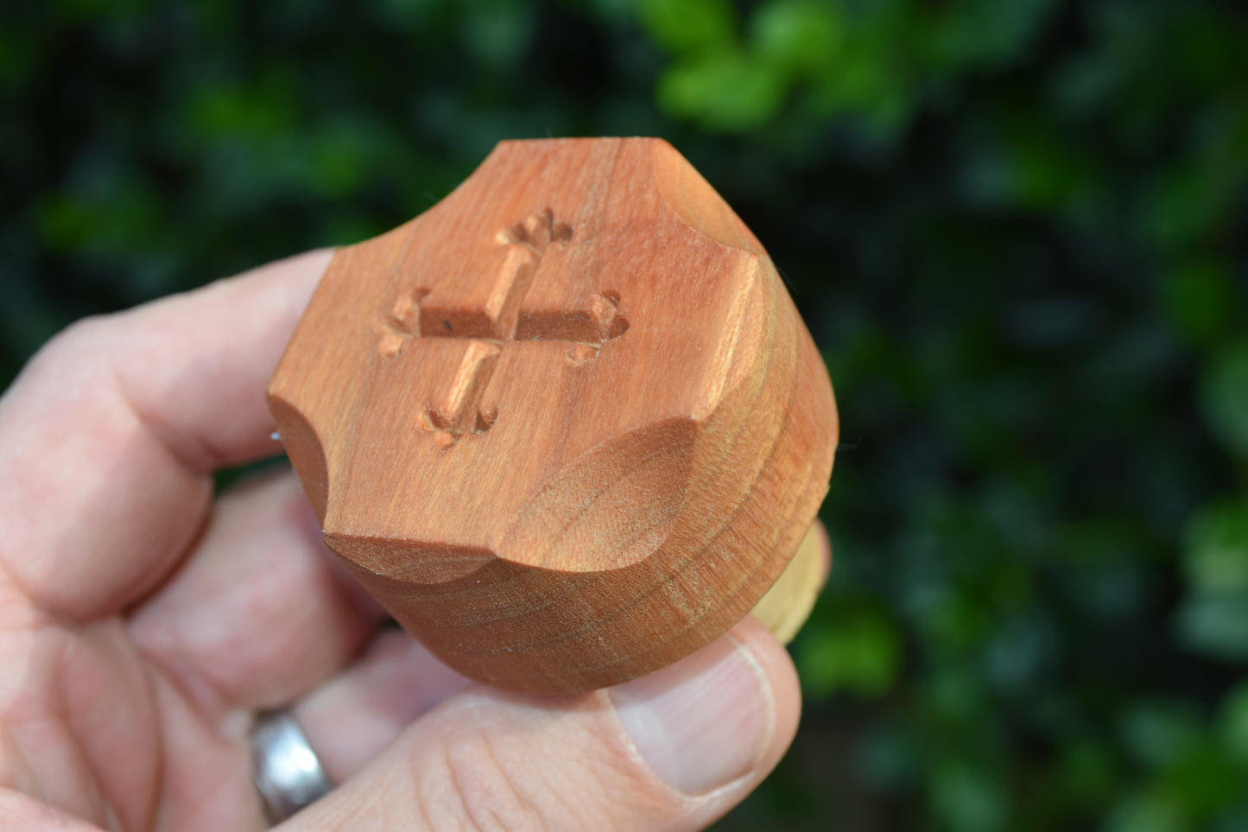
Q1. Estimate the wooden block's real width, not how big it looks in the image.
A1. 5.1 cm

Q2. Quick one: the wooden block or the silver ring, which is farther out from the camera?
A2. the silver ring

